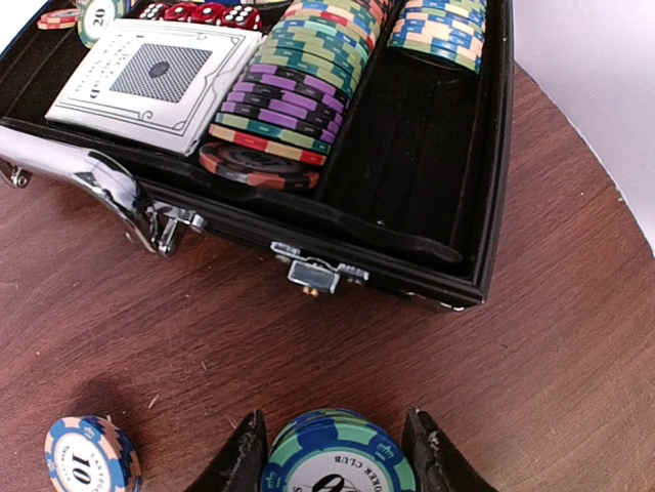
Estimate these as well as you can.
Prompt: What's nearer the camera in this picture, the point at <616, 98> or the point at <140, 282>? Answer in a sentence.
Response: Of the point at <616, 98> and the point at <140, 282>, the camera is closer to the point at <140, 282>.

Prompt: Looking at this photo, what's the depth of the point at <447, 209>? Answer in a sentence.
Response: In this image, the depth of the point at <447, 209> is roughly 11.2 centimetres.

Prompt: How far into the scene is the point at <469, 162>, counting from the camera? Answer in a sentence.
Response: The point at <469, 162> has a depth from the camera of 10.8 centimetres.

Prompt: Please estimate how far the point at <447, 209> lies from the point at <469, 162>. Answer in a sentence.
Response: The actual distance between the point at <447, 209> and the point at <469, 162> is close to 1.8 centimetres.

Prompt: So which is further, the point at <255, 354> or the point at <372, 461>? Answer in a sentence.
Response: When the point at <255, 354> and the point at <372, 461> are compared by camera distance, the farther is the point at <255, 354>.

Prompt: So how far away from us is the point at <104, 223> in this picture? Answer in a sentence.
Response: Seen from the camera, the point at <104, 223> lies at a depth of 12.8 centimetres.

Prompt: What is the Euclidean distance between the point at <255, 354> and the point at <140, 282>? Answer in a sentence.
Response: The distance separating the point at <255, 354> and the point at <140, 282> is roughly 5.4 centimetres.

